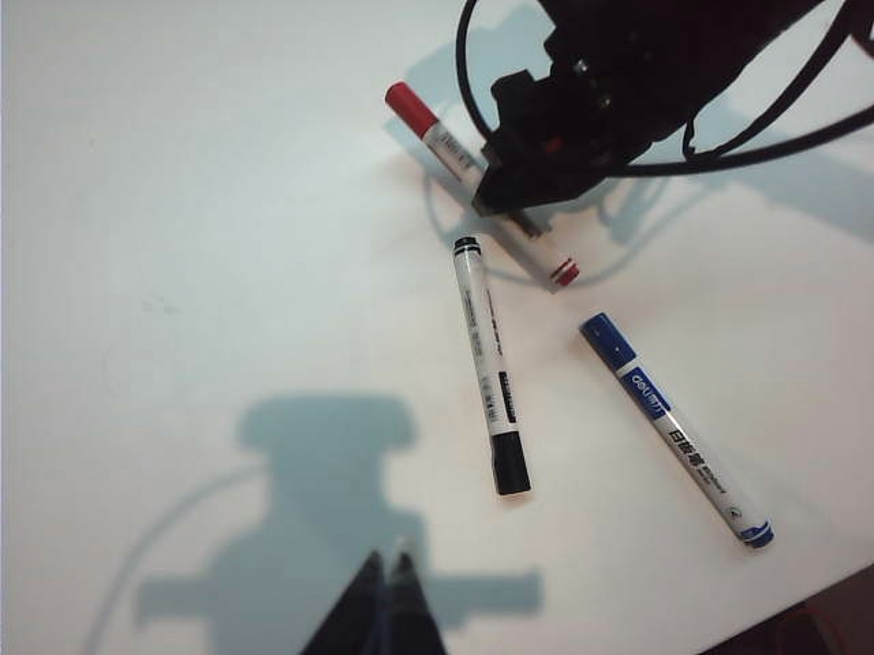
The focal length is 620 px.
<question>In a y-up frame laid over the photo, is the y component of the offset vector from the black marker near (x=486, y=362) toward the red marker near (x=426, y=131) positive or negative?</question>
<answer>Positive</answer>
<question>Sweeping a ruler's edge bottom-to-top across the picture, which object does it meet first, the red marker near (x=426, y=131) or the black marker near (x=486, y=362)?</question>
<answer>The black marker</answer>
